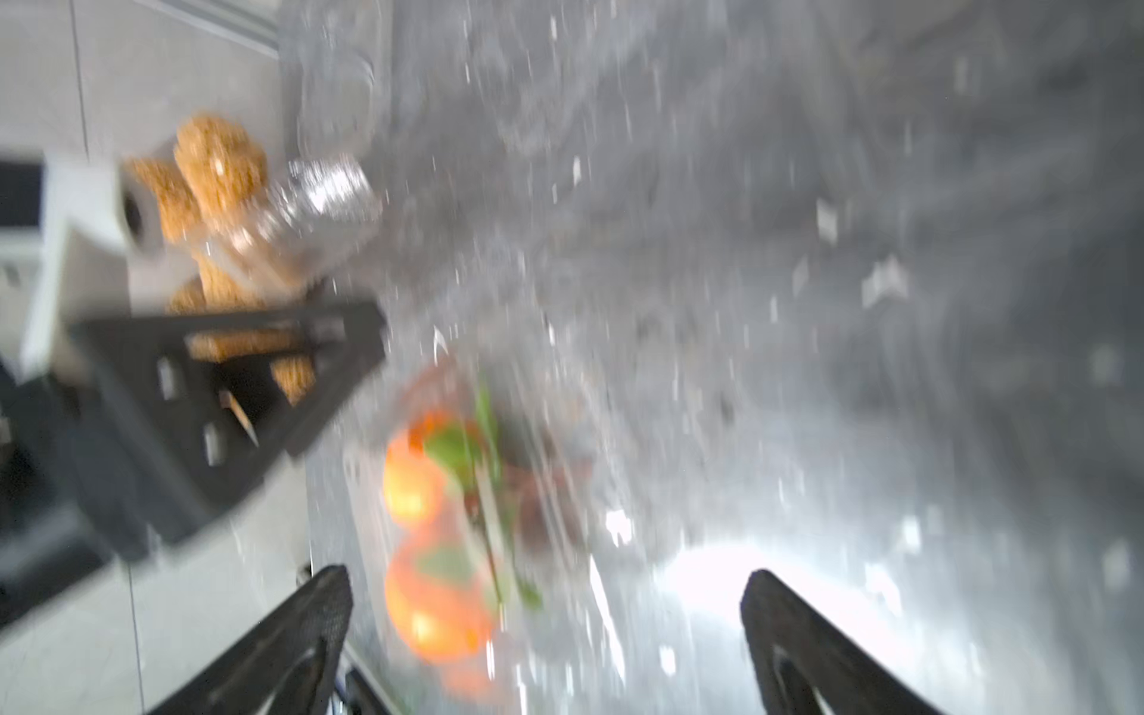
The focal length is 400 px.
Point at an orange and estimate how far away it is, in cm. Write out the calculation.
Position in the image: (443, 619)
Opposite edges: (385, 601), (485, 590)
Span in the image = √((485 - 385)² + (601 - 590)²) = 101 px
Real span ≈ 4.8 cm
Distance from the camera = focal length · real span / span in the image = 400 · 4.8 / 101 = 19.0 cm
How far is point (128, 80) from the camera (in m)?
0.447
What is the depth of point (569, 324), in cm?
20.7
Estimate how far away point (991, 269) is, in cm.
10.7
